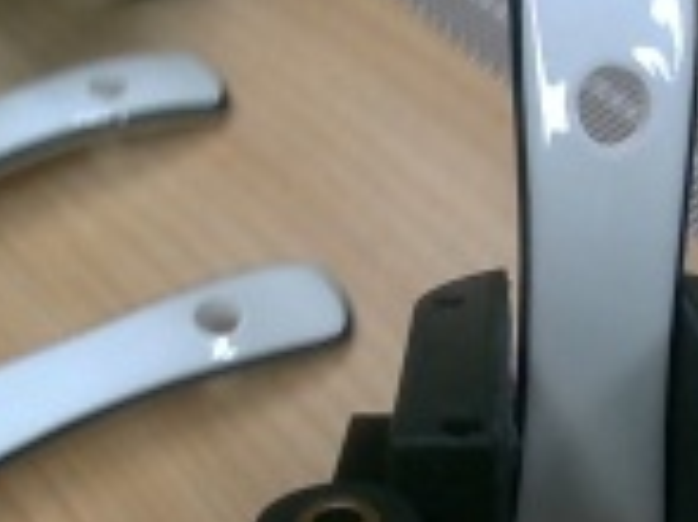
- which farther the glossy white spoon located at column 600, row 225 or the surface at column 54, row 149: The surface at column 54, row 149
- the surface at column 330, row 495 z distance from camera: 7.5 cm
- the surface at column 562, row 282 distance to camera: 9.0 cm
- real distance the glossy white spoon located at column 600, row 225 to the surface at column 543, row 158: 0.8 cm
- excess range of the surface at column 16, row 211 relative to the surface at column 163, row 476: 3.2 cm
